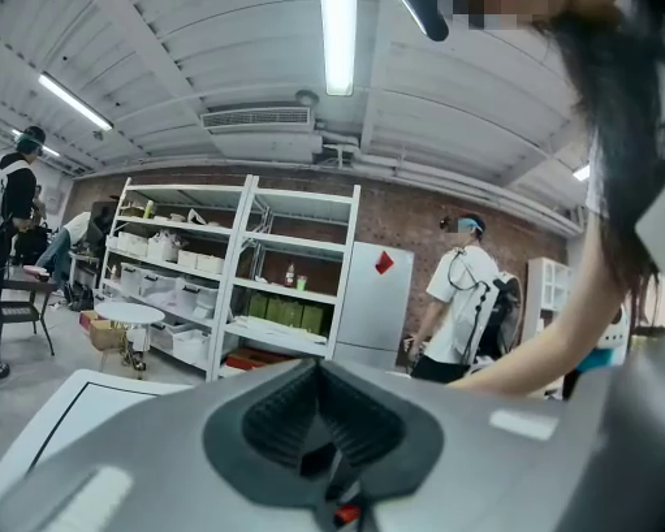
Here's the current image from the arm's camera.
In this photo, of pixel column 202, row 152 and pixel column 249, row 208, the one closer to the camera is pixel column 249, row 208.
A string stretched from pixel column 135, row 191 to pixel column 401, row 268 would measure 11.0 feet.
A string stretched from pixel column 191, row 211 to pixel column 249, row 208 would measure 2.4 feet.
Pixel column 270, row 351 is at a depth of 6.3 feet.
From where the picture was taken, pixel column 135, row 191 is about 5.9 feet away.
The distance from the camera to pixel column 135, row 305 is 3.6 feet.
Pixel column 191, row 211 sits 5.6 feet from the camera.
